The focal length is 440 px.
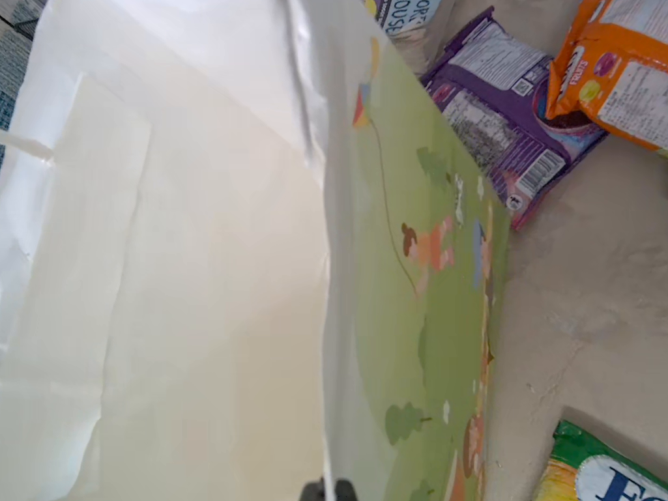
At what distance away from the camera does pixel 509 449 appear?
0.977 ft

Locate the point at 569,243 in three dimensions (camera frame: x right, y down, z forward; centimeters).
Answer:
(17.3, -0.5, 32.8)

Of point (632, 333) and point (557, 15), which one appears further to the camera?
point (557, 15)

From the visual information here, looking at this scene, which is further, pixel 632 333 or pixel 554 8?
pixel 554 8

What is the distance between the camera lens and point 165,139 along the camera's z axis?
189 mm

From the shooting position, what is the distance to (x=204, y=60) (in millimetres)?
163

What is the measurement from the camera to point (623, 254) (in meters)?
0.312

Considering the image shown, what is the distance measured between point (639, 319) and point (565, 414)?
3.03 inches

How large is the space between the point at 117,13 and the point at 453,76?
0.291 metres

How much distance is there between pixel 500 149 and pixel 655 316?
149 mm

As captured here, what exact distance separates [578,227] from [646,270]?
0.051 meters

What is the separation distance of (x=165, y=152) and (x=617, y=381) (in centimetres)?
30.0

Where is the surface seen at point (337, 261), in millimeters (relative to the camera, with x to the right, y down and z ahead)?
(1, 2, 86)

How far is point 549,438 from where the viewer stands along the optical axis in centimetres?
29.1

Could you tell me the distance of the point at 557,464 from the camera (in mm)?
268

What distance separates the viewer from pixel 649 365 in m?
0.284

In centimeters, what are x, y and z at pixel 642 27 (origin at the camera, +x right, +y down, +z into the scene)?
(21.9, -14.8, 32.1)

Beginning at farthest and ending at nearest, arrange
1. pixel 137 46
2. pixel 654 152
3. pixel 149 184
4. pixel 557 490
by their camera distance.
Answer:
pixel 654 152, pixel 557 490, pixel 149 184, pixel 137 46

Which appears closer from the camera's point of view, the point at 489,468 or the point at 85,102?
the point at 85,102

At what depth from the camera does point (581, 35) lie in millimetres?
339

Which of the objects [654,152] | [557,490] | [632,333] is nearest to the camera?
[557,490]

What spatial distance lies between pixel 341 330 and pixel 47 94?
0.145m

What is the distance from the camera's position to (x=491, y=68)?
368mm
